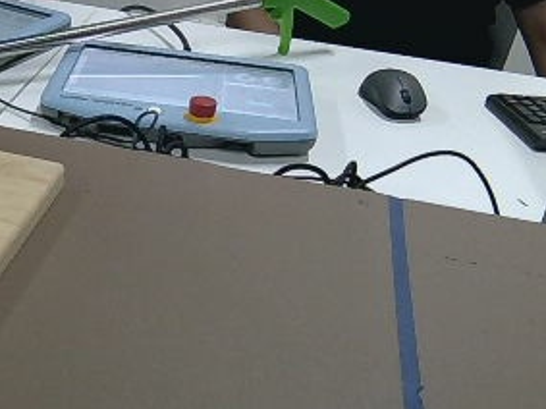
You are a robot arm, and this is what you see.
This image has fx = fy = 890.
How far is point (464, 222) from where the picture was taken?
0.664m
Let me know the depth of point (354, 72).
1.239m
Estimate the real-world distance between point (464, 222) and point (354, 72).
0.608m
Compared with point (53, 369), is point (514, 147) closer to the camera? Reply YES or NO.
NO
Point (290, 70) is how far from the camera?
1.111m
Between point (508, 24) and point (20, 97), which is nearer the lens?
point (20, 97)
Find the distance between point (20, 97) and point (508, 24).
1.013m
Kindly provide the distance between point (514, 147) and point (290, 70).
0.278m
